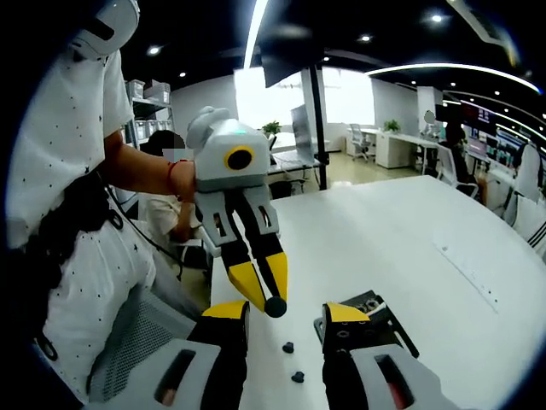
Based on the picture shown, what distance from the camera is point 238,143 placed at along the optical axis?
0.15 m

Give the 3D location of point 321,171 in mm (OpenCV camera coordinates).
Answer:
(210, -234, 913)

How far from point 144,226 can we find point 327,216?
0.50m

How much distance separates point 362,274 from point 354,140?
13.514 ft

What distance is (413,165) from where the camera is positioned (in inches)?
124.10

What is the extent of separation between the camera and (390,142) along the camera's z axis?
9.274 ft

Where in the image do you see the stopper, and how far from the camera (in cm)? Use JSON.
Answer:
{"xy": [275, 306], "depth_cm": 13.8}

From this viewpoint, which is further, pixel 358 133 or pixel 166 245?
pixel 358 133

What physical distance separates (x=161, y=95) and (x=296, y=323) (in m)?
3.12

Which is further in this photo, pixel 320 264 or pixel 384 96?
pixel 384 96

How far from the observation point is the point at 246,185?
193 mm

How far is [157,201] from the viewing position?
30.04 inches

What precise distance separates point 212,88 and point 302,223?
4327 millimetres

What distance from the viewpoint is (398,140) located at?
9.264ft

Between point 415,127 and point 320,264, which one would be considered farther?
point 415,127

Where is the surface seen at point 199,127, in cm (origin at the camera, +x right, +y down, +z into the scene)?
(-7.8, -8.4, 14.5)

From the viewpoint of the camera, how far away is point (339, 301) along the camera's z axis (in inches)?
11.84

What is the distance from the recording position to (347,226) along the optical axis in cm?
50.1
